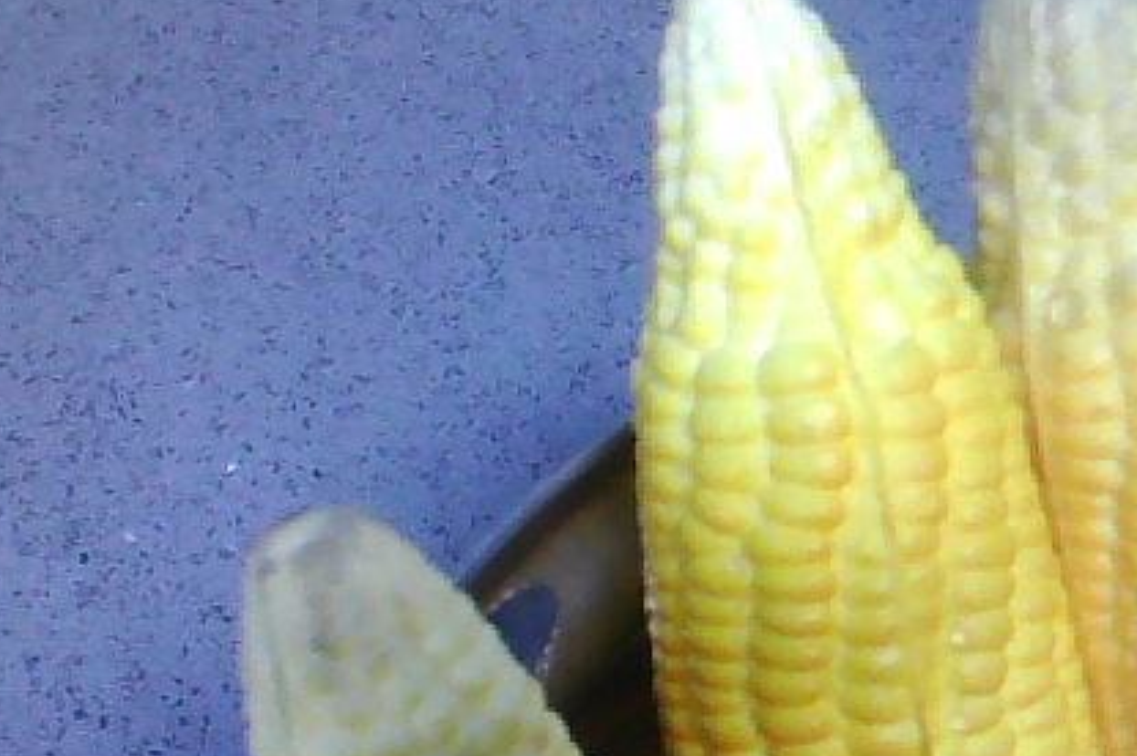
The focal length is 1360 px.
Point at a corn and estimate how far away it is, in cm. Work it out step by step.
Position in the image: (869, 683)
Endpoints: (651, 614), (1049, 535)
Size in pixels = sqrt((1049 - 651)^2 + (614 - 535)^2) = 406 px
True size: about 4.2 cm
Distance = focal length * true size / size in pixels = 1360 * 4.2 / 406 = 14.1 cm
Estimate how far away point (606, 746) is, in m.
0.192
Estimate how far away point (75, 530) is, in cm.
31.3
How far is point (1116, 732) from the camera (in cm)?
15.2
